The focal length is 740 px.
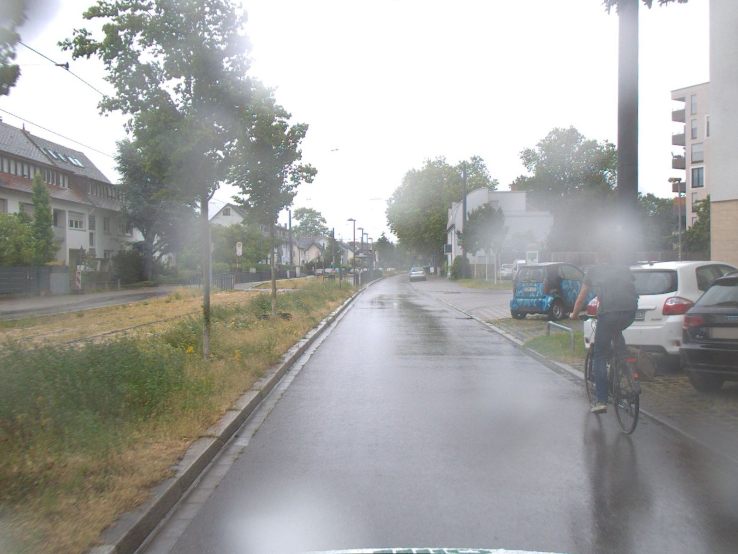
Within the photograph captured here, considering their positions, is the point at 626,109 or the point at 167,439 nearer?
the point at 167,439

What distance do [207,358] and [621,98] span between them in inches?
378

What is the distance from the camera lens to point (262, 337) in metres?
13.6

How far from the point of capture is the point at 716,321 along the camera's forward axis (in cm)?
818

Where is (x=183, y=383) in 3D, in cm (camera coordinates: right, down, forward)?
(-198, 108, 804)

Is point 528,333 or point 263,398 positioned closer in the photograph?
point 263,398

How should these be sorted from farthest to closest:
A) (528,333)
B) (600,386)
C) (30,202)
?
(30,202), (528,333), (600,386)

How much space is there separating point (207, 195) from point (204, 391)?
3.86m

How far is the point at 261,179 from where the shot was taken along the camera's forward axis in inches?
695

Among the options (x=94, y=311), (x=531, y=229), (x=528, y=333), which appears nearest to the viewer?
(x=528, y=333)

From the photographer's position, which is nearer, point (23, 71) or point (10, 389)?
point (23, 71)

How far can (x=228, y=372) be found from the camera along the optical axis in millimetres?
9256

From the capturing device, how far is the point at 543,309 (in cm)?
2023

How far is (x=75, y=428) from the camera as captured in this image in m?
5.07

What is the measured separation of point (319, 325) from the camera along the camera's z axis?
677 inches

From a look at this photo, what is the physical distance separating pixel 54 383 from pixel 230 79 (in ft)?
17.4

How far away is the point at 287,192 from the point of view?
17571 millimetres

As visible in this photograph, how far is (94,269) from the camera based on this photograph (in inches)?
2114

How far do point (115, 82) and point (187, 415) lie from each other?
5451 mm

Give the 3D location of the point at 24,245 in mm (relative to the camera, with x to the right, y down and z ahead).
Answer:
(-18426, -1616, 40467)

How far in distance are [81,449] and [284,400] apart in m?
3.19

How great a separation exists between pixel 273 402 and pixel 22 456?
3851 millimetres

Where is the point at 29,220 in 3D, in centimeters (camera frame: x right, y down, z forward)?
(-2066, -327, 4609)
